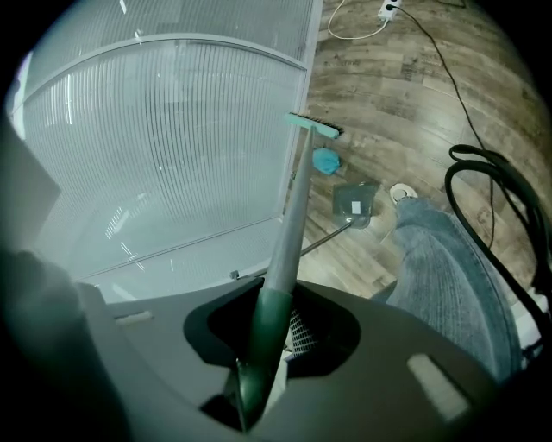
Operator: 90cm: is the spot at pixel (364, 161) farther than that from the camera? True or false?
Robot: False.
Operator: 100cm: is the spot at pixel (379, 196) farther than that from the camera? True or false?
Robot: False.
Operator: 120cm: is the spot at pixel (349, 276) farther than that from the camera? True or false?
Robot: False.
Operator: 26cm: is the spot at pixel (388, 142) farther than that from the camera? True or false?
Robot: True.
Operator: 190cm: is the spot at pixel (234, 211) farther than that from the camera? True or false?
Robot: False.
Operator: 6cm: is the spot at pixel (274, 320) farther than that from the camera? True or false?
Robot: True.
